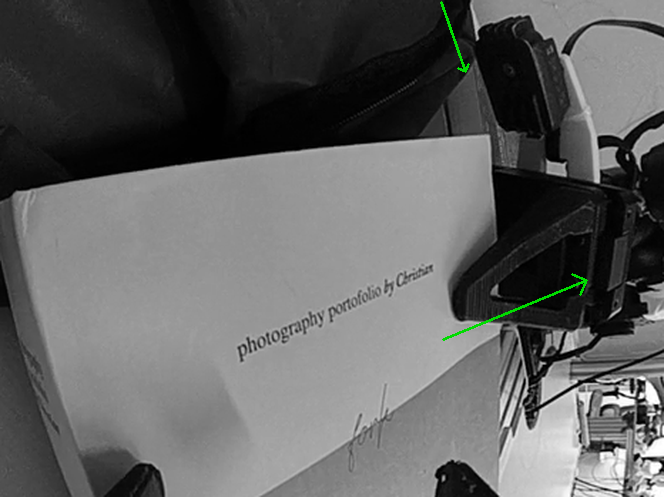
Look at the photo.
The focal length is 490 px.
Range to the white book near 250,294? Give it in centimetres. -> Roughly 11.3 centimeters.
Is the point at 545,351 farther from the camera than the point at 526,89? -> Yep.
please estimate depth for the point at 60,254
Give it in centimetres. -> The depth is 8.1 centimeters.
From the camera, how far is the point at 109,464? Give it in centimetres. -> 8.8 centimeters from the camera.
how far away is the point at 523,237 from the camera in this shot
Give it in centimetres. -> Roughly 18.7 centimeters.
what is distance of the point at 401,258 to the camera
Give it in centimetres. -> That's 15.6 centimeters.
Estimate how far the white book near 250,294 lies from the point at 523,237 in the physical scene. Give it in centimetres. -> Straight line: 12.3 centimeters.
